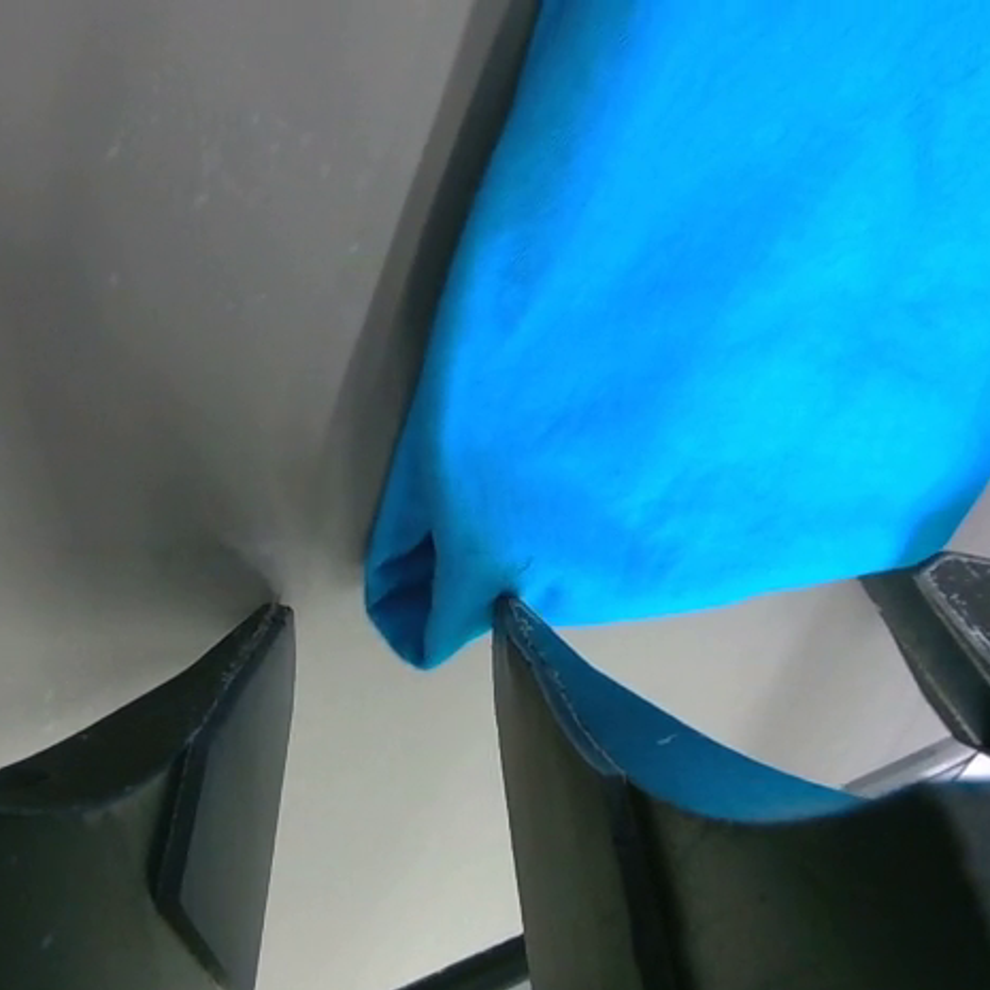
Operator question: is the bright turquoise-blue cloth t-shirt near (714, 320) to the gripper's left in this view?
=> No
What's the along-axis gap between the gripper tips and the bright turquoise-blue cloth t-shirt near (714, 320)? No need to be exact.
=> 2 in
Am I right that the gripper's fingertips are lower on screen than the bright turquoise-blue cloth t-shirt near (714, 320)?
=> Yes
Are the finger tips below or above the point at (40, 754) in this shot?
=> Above
